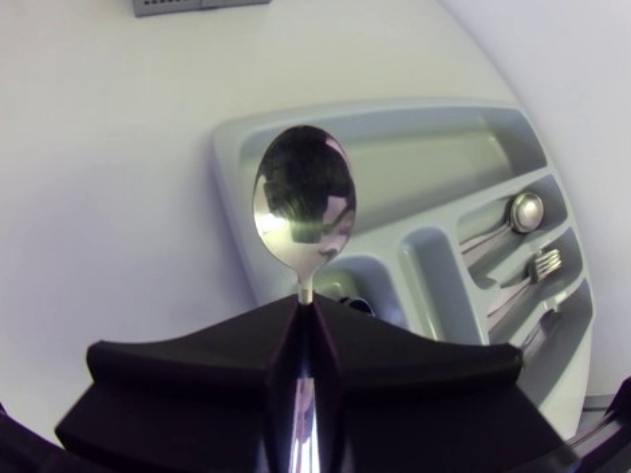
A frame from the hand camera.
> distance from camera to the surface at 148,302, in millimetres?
145 millimetres.
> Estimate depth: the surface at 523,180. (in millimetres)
230 millimetres.
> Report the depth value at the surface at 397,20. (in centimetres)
33.3 centimetres.
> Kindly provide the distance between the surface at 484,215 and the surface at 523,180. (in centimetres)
5.5 centimetres.
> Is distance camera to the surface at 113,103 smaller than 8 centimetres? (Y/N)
N.
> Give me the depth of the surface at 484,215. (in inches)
10.6 inches.
